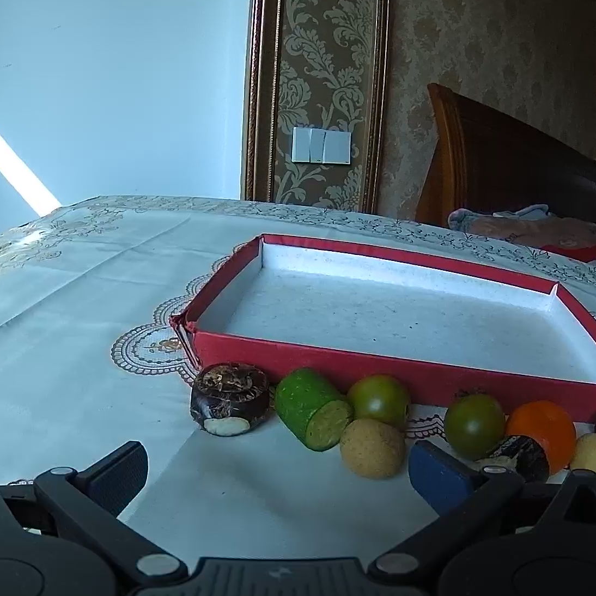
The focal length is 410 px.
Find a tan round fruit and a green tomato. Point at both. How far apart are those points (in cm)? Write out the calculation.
Tan round fruit: at (372, 447), depth ≈ 17.4 cm
Green tomato: at (381, 398), depth ≈ 19.7 cm
Difference in the image plane ≈ 2.1 cm
Depth difference = 19.7 - 17.4 = 2.3 cm
Distance = √(difference in the image plane² + depth difference²) = √(2.1² + 2.3²) = 3.1 cm
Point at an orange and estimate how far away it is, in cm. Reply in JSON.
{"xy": [542, 420], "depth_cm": 17.5}
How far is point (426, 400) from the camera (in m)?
0.22
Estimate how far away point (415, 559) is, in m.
0.06
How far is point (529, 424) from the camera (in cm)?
17.7
